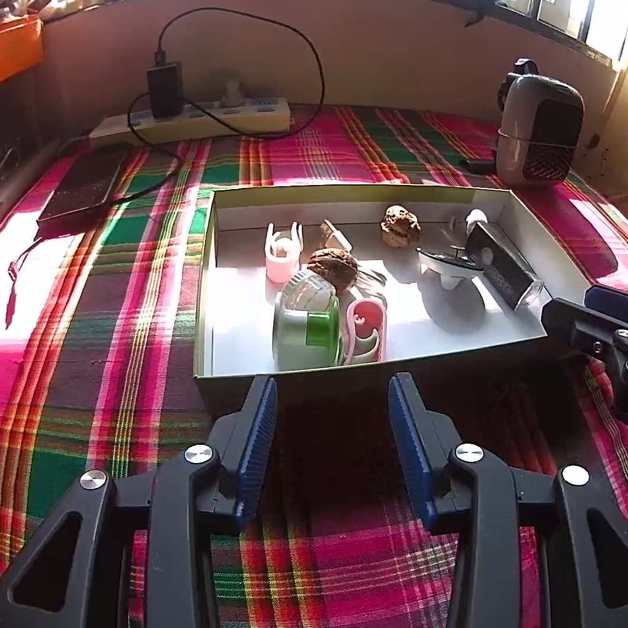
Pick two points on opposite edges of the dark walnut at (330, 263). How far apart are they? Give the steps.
Physical span ≈ 2.9 cm
Opposite edges: (316, 251), (354, 282)
Span in the image = √((354 − 316)² + (282 − 251)²) = 49 px
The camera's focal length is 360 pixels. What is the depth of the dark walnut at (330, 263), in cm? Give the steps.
Depth = focal length × physical span / span in the image = 360 × 2.9 / 49 = 21.3 cm
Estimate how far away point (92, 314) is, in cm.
19.6
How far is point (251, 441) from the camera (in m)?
0.085
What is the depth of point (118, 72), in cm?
39.3
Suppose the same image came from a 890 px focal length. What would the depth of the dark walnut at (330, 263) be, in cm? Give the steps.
Depth = focal length × physical span / span in the image = 890 × 2.9 / 49 = 52.7 cm
